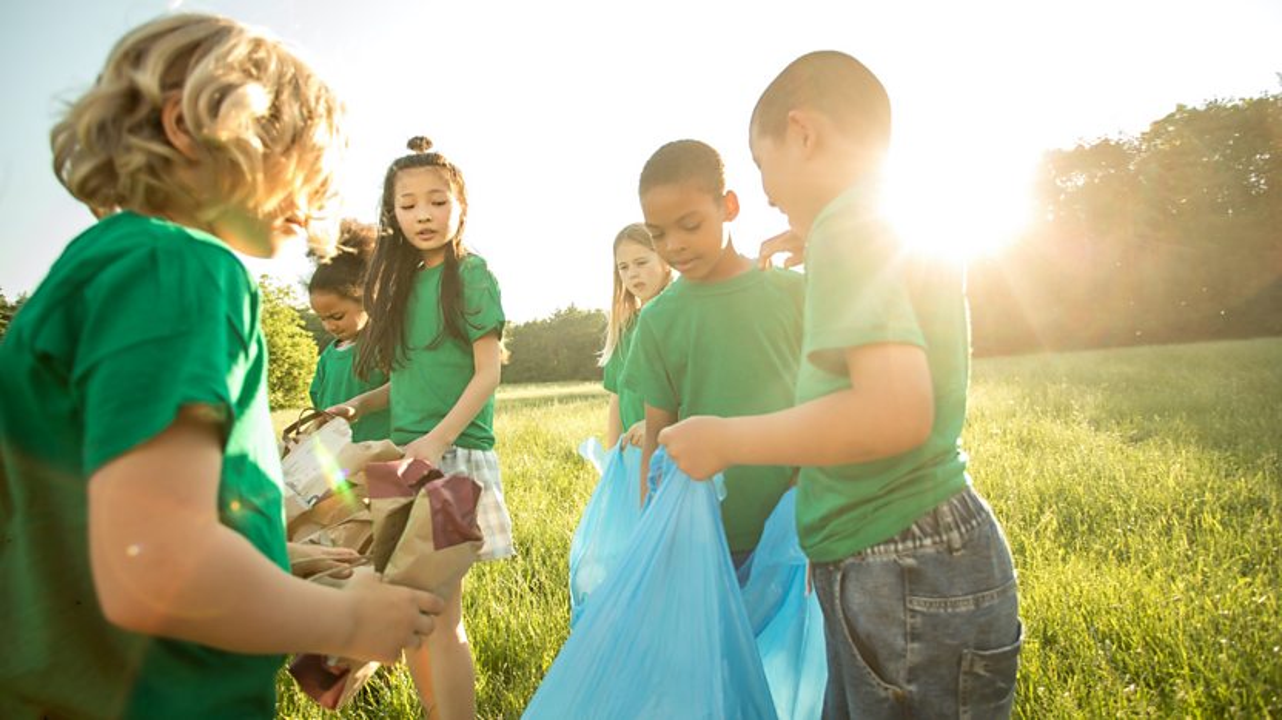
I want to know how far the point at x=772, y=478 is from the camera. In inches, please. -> 56.9 inches, roughly.
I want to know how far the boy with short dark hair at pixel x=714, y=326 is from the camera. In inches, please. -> 57.2 inches, roughly.
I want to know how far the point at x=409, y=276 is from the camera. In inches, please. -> 70.5 inches, roughly.
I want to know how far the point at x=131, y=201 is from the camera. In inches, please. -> 28.5 inches, roughly.
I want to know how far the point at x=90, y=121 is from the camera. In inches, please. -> 28.1 inches, roughly.
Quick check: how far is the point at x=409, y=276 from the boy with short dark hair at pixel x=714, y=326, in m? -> About 0.701 metres.
